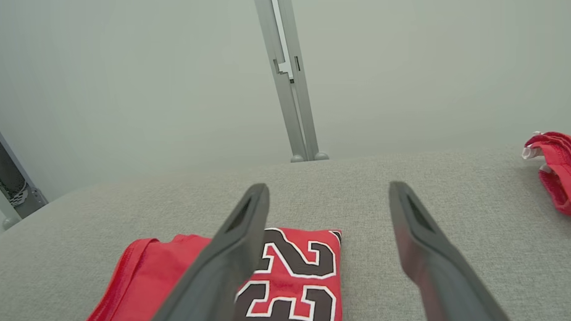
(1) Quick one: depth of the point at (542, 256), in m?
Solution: Around 0.234 meters.
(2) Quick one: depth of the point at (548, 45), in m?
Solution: Around 0.605 meters.
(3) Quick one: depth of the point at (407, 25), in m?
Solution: Around 0.656 meters.
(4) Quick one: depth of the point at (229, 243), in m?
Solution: Around 0.082 meters.
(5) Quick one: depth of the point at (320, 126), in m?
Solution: Around 0.816 meters.
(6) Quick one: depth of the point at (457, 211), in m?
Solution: Around 0.307 meters.
